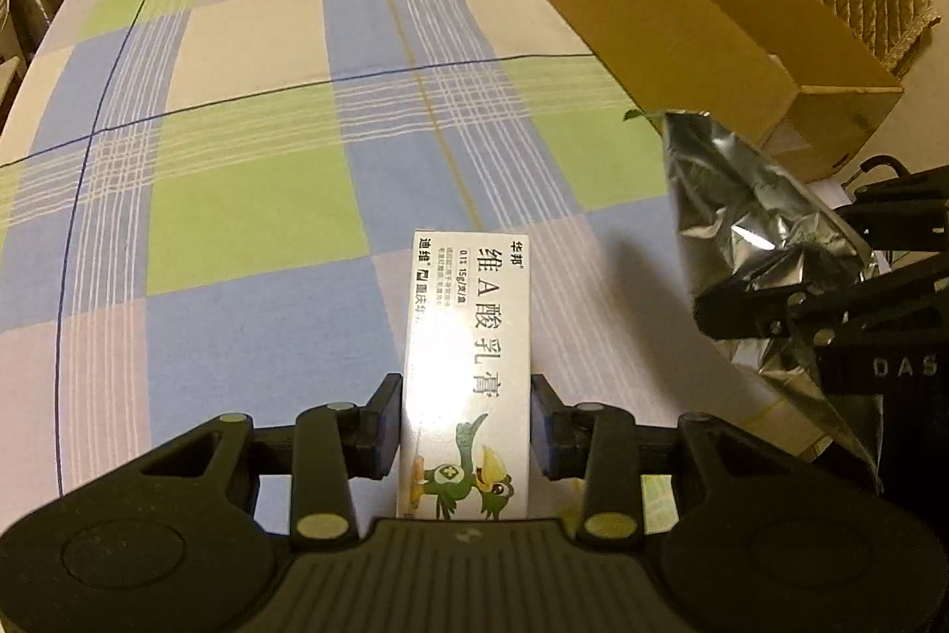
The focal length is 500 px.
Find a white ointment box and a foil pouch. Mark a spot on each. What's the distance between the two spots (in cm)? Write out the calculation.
White ointment box: pixel (470, 346), depth ≈ 16.0 cm
Foil pouch: pixel (741, 214), depth ≈ 17.0 cm
Offset across the image ≈ 11.5 cm
Depth offset = 17.0 - 16.0 = 1.0 cm
Straight-line distance = √(offset across the image² + depth offset²) = √(11.5² + 1.0²) = 11.5 cm
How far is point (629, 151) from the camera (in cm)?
37.0
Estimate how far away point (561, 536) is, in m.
0.06
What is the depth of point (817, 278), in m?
0.15
